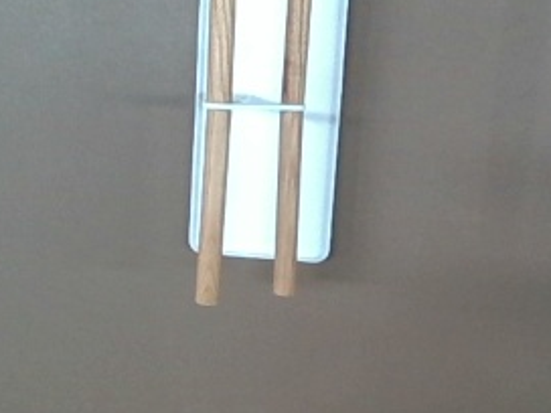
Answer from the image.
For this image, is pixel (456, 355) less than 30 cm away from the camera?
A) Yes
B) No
B) No

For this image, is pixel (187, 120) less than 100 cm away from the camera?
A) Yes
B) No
A) Yes

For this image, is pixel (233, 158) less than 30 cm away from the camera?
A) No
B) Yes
A) No

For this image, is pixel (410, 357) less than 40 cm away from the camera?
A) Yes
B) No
B) No

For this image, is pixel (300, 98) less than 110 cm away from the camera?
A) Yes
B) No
A) Yes

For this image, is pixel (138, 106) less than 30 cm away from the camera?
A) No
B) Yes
A) No

